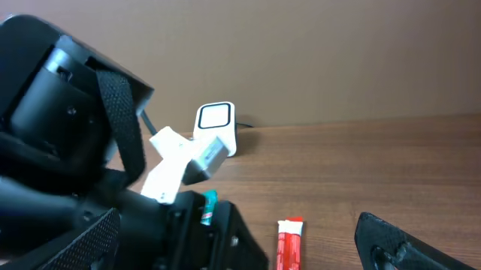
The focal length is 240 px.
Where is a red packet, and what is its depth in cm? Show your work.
Pixel: (289, 225)
Endpoints: (278, 242), (300, 243)
Apparent size = √((300 − 278)² + (243 − 242)²) = 22 px
Actual size ≈ 2.6 cm
Depth = focal length × actual size / apparent size = 240 × 2.6 / 22 = 28.4 cm
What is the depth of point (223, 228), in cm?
15.9
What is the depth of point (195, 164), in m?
0.196
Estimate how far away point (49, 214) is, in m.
0.119
